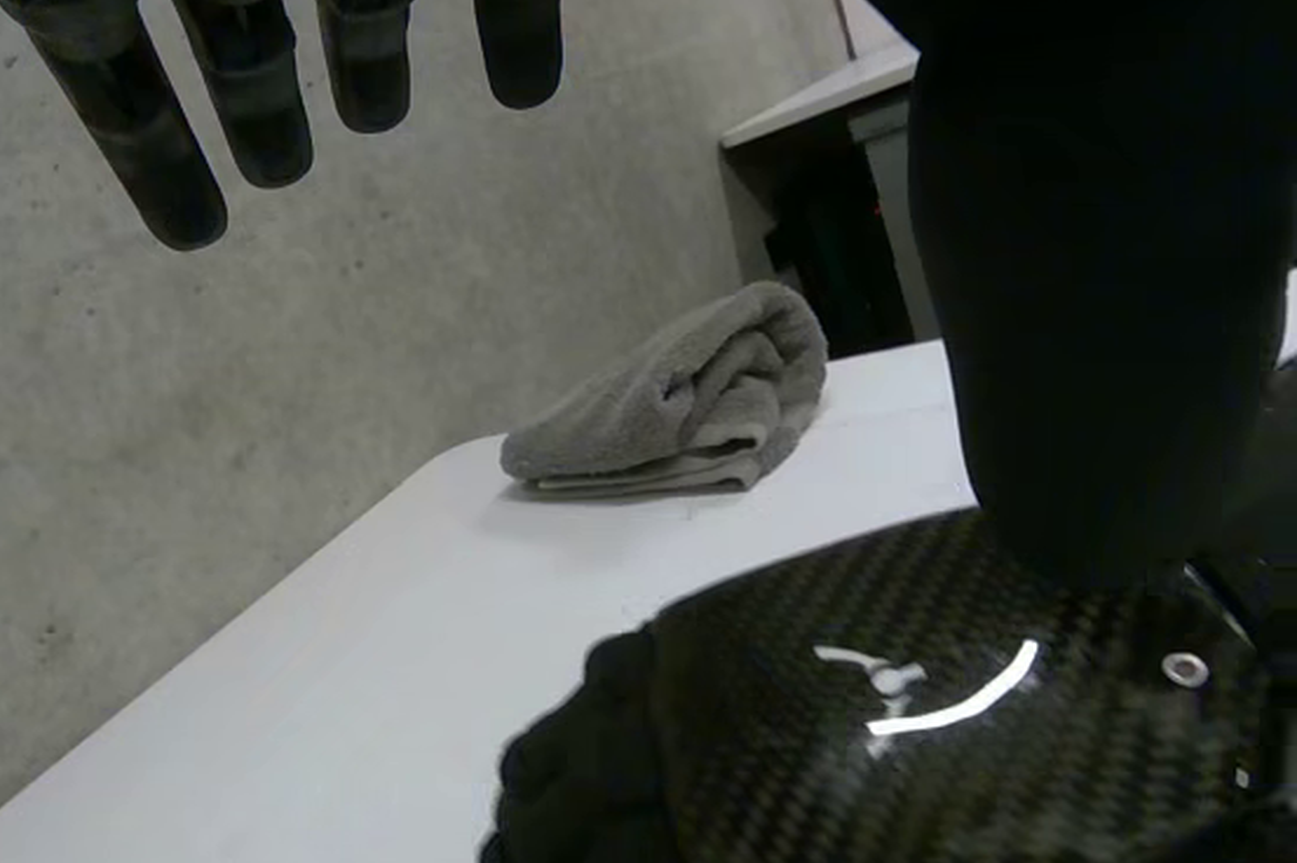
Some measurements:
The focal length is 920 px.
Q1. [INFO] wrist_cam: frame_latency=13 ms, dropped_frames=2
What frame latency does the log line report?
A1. The log line reports a frame latency of 13 ms.

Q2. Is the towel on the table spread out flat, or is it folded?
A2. The towel is folded over on itself.

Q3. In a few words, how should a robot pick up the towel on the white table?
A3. Pinch the fabric gently from above.

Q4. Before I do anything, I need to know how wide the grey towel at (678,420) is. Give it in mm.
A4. 104

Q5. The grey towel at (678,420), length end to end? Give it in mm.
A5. 204

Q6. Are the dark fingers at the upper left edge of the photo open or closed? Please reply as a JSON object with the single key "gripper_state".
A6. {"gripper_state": "open"}

